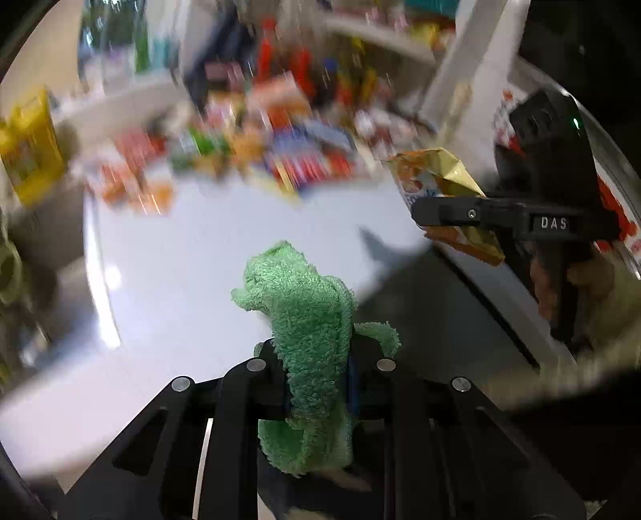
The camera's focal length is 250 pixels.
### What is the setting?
a cluttered counter beside a sink

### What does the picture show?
A black gripper holds a fluffy green cloth over a white counter cluttered with colourful packets, while a hand at the right holds another black gripper device with a shiny packet by its jaws.

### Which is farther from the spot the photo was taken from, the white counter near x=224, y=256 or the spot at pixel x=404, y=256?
the spot at pixel x=404, y=256

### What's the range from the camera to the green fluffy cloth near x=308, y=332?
8.6 centimeters

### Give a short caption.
Gripper holding a green cloth over a messy counter

